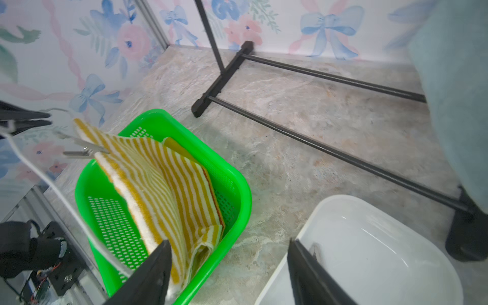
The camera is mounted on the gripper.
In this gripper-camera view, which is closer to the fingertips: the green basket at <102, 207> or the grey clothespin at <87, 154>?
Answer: grey clothespin
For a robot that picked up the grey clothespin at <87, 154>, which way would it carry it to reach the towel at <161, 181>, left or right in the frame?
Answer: right
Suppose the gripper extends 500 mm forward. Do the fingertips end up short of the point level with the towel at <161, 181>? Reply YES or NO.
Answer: NO
